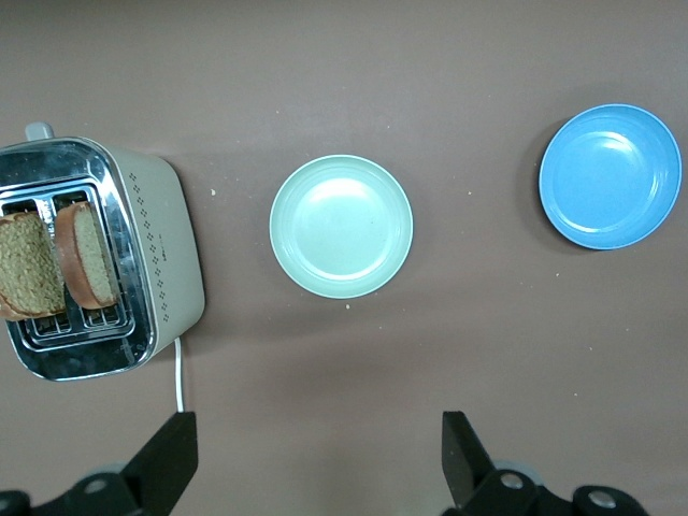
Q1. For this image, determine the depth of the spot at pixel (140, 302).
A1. About 435 millimetres.

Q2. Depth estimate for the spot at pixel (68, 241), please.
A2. About 380 millimetres.

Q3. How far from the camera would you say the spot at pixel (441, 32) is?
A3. About 569 millimetres.

